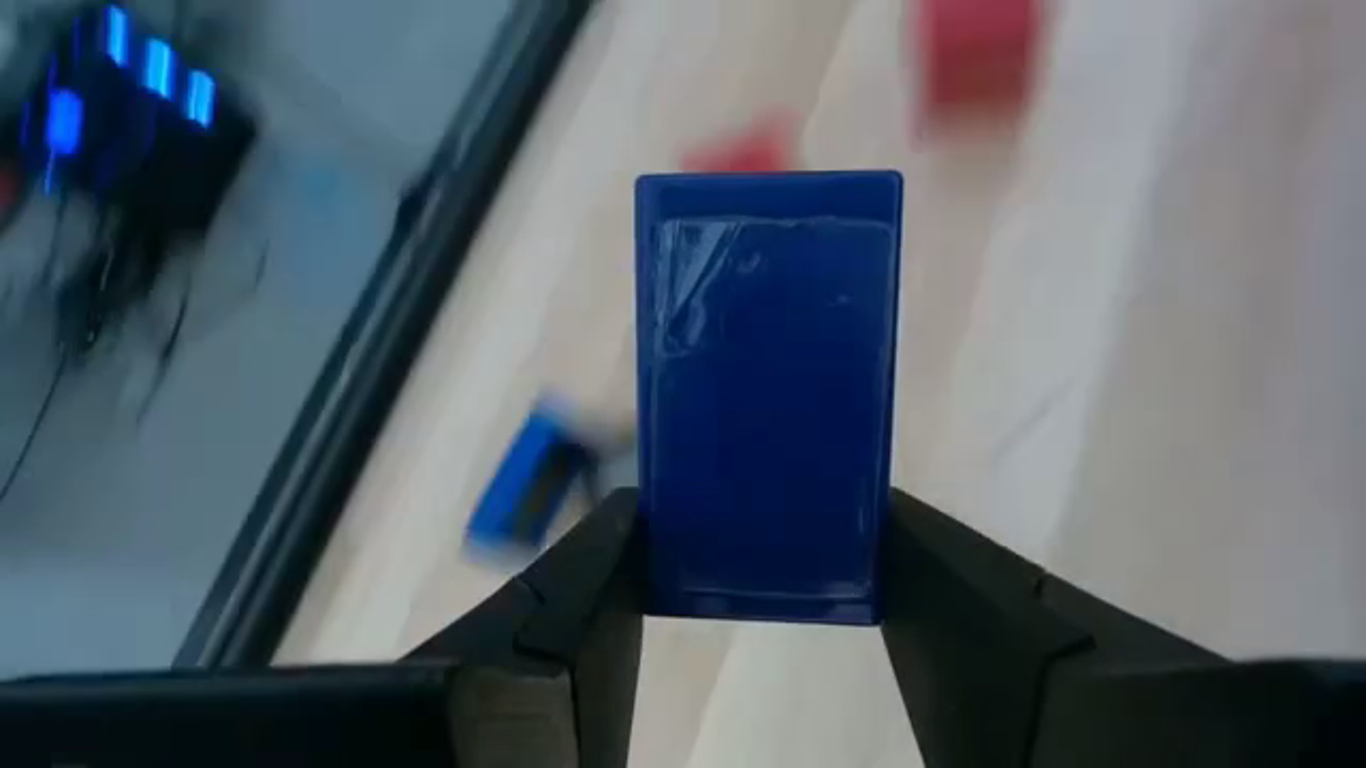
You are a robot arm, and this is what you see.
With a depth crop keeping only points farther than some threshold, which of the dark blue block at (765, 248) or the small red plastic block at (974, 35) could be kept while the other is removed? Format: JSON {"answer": "the small red plastic block"}
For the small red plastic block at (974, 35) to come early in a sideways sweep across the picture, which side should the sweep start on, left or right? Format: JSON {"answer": "right"}
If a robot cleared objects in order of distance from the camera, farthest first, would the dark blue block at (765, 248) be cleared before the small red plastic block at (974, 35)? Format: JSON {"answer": "no"}
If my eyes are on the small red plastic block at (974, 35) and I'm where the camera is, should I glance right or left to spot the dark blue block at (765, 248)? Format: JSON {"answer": "left"}
